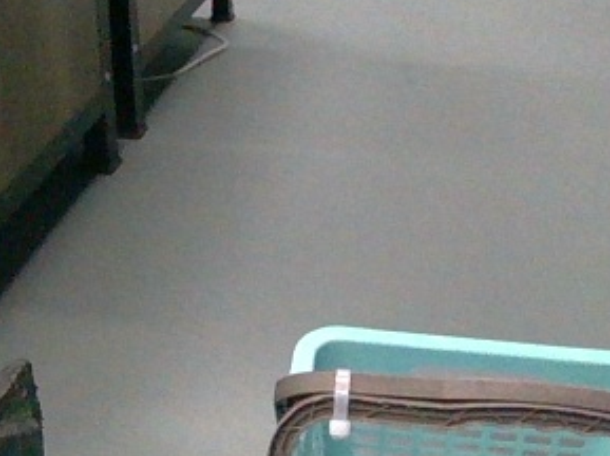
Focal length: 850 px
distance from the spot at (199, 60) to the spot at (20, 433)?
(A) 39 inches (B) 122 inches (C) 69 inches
C
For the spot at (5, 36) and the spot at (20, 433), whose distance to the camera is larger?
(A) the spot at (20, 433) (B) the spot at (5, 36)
B
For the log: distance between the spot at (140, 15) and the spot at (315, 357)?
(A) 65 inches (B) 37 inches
B
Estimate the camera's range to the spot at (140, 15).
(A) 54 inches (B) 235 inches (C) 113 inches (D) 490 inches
A
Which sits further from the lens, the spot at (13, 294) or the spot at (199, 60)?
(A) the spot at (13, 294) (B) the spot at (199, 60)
B
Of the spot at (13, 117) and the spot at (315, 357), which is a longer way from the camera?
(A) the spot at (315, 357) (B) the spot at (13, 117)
B
